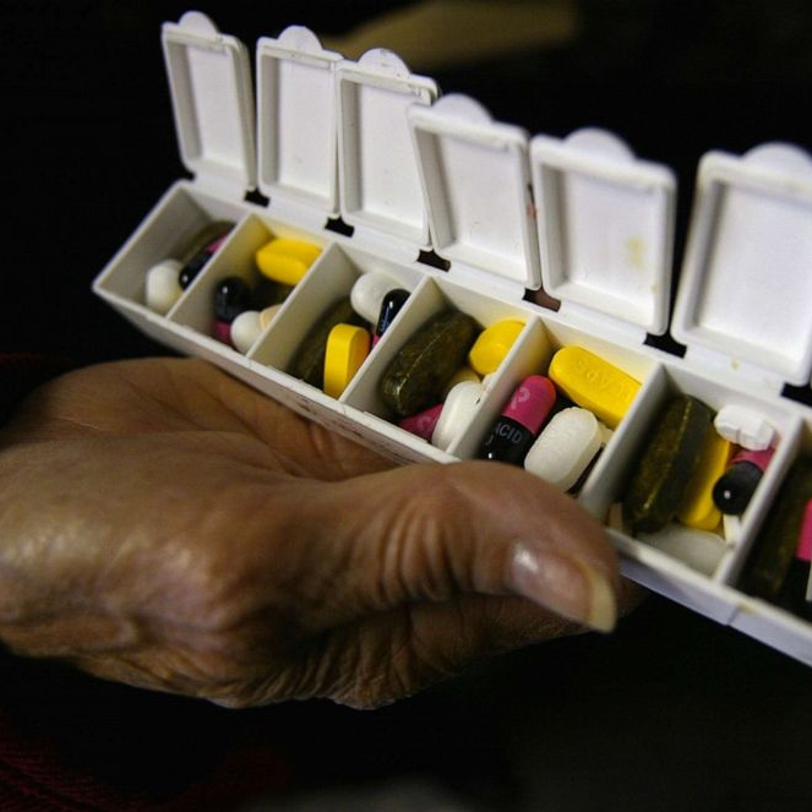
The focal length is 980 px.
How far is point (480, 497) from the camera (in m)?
0.122
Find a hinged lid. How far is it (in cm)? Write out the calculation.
Position in the image: (763, 261)
Endpoints: (744, 369), (783, 143)
Size in pixels = √((783 − 744)² + (369 − 143)²) = 229 px
Actual size ≈ 3.0 cm
Distance from the camera = focal length × actual size / size in pixels = 980 × 3.0 / 229 = 12.8 cm
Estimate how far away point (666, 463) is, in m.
0.136
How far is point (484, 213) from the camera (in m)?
0.149
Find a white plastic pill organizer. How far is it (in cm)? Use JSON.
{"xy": [609, 284], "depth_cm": 14.5}
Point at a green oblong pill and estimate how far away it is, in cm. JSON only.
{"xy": [786, 526], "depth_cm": 13.4}
